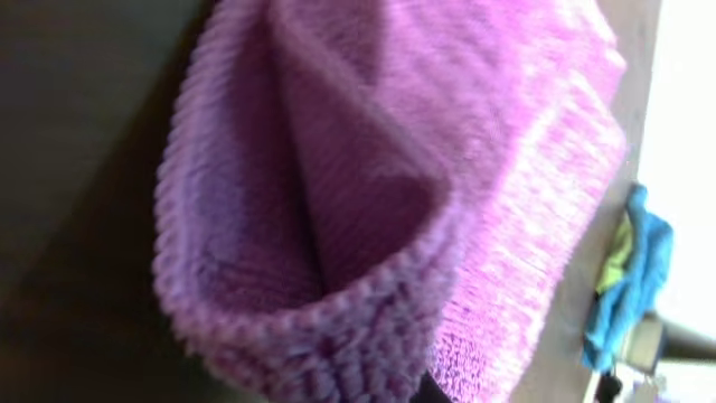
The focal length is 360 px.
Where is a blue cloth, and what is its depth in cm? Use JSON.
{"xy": [622, 306], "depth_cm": 51.9}
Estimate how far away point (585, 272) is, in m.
0.427
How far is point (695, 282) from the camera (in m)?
0.829
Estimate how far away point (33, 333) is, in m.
0.052
